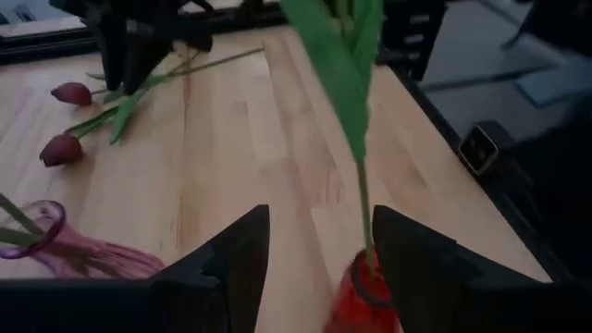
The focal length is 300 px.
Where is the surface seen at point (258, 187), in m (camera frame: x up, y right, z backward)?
(-0.021, -0.046, -0.349)

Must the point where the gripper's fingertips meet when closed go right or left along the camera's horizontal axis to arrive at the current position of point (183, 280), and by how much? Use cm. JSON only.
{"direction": "left", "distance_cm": 3.2}

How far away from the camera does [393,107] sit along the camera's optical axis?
427mm

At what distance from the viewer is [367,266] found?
18.2 centimetres

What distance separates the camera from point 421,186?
340 millimetres

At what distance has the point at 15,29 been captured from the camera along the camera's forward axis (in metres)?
0.617

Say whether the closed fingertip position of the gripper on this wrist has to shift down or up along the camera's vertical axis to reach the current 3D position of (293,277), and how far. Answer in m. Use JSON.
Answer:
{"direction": "down", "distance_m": 0.082}

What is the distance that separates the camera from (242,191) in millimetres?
345

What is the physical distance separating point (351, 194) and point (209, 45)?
233mm

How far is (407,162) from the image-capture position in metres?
0.363

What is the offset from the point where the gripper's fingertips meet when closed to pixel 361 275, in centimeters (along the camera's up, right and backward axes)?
(-4.4, 2.7, -6.8)

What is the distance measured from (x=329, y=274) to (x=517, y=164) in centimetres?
21.6

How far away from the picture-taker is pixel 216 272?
6.0 cm

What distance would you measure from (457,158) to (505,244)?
0.112 m

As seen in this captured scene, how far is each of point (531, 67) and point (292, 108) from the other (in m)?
2.097

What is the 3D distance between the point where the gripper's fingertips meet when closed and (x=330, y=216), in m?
0.214

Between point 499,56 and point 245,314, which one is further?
point 499,56

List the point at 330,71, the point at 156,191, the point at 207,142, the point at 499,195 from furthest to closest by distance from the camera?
1. the point at 207,142
2. the point at 156,191
3. the point at 499,195
4. the point at 330,71

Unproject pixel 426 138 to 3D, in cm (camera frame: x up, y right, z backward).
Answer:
(4.0, 16.7, -38.6)

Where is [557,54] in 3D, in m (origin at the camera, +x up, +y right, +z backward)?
(0.743, 1.674, -1.913)

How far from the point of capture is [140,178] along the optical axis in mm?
364

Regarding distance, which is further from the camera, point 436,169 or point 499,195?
point 436,169

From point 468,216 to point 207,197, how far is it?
0.934ft

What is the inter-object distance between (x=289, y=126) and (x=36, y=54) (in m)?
0.516

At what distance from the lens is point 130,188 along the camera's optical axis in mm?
355

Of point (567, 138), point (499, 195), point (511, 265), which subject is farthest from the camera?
point (567, 138)

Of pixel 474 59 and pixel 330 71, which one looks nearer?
pixel 330 71
